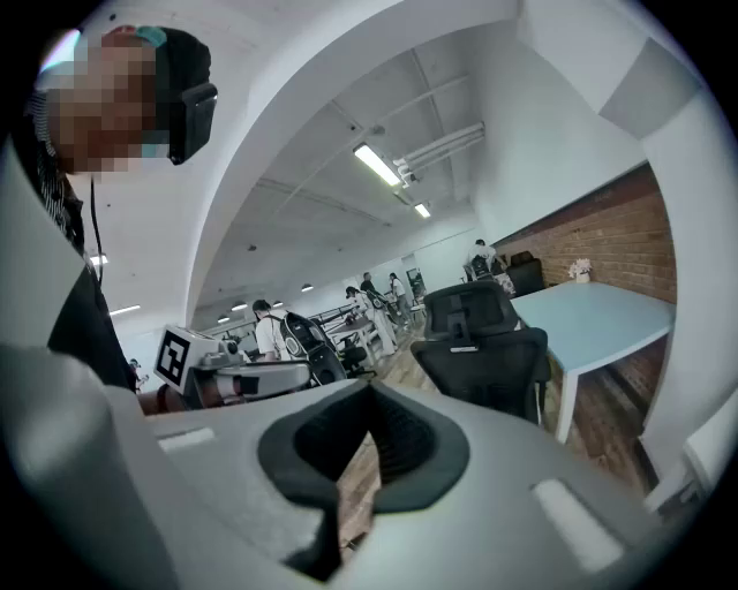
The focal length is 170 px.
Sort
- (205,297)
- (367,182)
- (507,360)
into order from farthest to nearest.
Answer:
(205,297) > (367,182) > (507,360)

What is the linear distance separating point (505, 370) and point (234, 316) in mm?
7107

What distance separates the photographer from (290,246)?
14.700 feet

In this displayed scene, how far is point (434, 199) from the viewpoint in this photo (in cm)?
438.1

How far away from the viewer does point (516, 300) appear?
137.7 cm

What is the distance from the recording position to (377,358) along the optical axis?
3336 millimetres

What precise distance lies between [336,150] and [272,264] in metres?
3.83

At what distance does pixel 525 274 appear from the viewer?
202.5 centimetres

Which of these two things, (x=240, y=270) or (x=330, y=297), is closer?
(x=240, y=270)

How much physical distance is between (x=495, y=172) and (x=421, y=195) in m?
2.13

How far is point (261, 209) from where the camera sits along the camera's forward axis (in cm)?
274.1

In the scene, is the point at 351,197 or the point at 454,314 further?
the point at 351,197

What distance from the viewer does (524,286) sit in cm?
204.0

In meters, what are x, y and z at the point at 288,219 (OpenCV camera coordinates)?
(-1.778, -1.697, 3.470)

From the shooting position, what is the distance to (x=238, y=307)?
506.0cm

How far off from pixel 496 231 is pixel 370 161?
3080 millimetres

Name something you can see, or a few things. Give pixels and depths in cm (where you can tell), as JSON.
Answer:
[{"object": "brick wall", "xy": [601, 226]}, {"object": "black office chair", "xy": [484, 347], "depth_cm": 49.8}, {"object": "pale blue worktop", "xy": [594, 308]}]

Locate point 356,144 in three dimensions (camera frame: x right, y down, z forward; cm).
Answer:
(-18.9, -219.8, 206.2)
